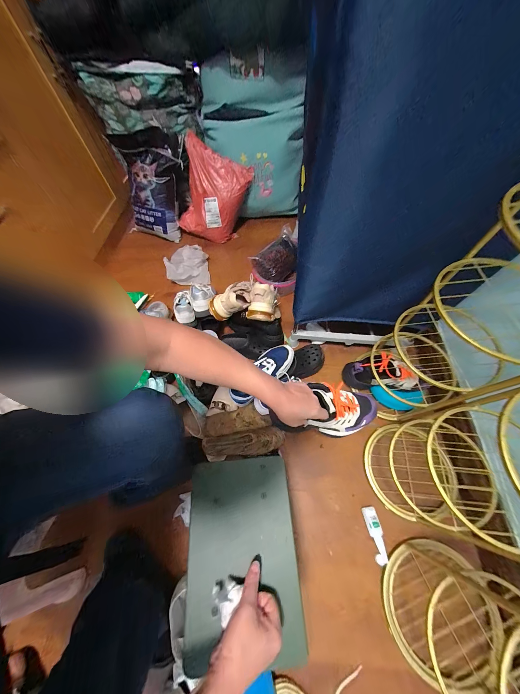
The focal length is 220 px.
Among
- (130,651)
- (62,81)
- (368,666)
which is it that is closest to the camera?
(130,651)

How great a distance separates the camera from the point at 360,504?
64.4 centimetres

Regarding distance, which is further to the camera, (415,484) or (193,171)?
(193,171)

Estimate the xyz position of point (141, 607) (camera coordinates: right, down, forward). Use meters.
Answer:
(-0.261, 0.573, 0.491)

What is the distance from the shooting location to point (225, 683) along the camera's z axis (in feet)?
0.904

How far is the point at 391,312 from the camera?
0.690m

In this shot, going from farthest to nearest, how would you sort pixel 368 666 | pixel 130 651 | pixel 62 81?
pixel 62 81, pixel 368 666, pixel 130 651

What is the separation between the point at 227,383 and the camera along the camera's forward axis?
399 mm

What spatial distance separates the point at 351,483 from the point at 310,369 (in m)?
0.372

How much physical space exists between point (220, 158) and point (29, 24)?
0.706 meters

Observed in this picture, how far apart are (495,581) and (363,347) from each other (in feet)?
2.021

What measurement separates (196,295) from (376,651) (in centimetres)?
107.7

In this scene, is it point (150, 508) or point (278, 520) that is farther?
point (150, 508)

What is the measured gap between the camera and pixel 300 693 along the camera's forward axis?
0.477 meters

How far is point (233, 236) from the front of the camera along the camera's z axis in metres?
1.167

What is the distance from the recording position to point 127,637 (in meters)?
0.442

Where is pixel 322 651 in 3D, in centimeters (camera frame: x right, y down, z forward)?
(14.6, 70.7, 51.6)

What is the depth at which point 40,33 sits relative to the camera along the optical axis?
29.69 inches

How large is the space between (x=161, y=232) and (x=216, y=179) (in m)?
0.396

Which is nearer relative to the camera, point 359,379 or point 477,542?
point 477,542

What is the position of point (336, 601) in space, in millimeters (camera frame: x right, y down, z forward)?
(191, 637, 556)

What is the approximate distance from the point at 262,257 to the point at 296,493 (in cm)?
85.0

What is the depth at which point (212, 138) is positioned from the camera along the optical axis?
3.165 feet
